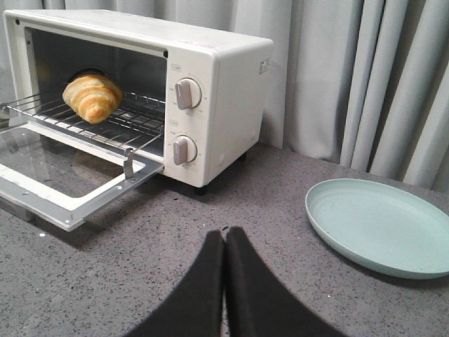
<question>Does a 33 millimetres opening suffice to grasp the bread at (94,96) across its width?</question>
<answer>Nope.</answer>
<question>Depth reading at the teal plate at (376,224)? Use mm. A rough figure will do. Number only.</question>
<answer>476</answer>
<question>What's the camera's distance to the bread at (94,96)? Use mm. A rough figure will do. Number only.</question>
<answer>491</answer>
